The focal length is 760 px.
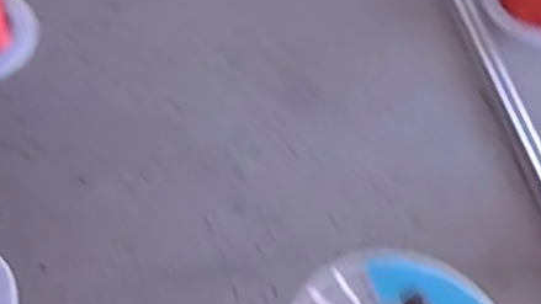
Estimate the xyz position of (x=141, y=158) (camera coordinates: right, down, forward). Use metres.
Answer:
(-0.196, 0.010, 1.141)

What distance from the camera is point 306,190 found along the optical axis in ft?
3.690

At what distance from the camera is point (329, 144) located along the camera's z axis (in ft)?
3.826

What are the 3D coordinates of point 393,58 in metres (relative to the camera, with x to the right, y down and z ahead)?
(0.203, -0.157, 1.284)

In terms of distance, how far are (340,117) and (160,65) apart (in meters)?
0.297

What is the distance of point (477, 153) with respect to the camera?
3.905ft

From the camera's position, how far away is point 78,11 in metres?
1.200

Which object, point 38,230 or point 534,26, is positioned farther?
point 534,26

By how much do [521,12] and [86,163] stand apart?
0.784 metres

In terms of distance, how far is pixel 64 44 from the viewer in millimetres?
1185

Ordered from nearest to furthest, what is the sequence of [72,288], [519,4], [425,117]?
[72,288]
[425,117]
[519,4]

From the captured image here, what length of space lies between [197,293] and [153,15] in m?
0.467

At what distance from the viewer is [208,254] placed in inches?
41.87

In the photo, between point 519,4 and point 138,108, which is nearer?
point 138,108

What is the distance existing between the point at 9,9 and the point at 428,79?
2.241 ft

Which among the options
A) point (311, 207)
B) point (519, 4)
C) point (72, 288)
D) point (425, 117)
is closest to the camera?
point (72, 288)

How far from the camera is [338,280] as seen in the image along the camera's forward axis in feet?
1.923

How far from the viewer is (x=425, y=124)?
3.963 feet

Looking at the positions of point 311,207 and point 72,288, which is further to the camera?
point 311,207

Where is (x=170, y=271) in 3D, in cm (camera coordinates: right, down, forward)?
(-13.7, 16.3, 104.2)

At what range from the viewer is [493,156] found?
119.3cm

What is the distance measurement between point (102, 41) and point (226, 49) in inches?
7.92

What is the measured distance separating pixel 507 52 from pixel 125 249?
72.1 centimetres
